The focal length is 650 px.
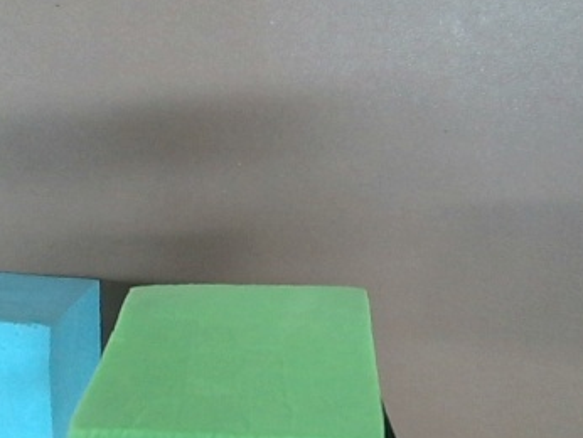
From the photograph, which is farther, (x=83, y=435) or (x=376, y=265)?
(x=376, y=265)

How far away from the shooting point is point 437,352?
0.307m

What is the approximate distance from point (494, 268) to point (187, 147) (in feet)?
0.488

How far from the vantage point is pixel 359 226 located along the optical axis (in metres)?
0.296

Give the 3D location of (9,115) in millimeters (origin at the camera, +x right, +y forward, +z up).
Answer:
(-130, 295, 48)

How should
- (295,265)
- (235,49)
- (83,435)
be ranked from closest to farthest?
1. (83,435)
2. (235,49)
3. (295,265)

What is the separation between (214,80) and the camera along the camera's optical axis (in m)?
0.285

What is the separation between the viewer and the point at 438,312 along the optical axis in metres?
0.303

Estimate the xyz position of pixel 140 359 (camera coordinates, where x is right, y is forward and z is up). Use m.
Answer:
(-0.031, 0.137, -0.029)

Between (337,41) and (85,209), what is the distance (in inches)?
5.47

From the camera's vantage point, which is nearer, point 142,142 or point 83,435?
point 83,435

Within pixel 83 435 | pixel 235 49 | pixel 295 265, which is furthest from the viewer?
pixel 295 265

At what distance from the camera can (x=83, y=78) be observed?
11.37 inches

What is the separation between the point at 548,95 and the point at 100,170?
0.202m

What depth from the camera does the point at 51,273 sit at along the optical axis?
0.311 meters

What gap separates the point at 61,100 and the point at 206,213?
3.28 inches

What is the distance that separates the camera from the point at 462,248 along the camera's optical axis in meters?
0.295

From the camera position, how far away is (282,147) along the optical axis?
29.0 centimetres

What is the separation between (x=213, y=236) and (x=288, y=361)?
171mm

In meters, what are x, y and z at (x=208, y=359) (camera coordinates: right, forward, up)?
(-0.017, 0.136, -0.029)

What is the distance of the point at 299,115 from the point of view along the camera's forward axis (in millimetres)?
286

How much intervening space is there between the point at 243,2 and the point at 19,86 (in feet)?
0.358

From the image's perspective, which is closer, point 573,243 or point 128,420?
point 128,420
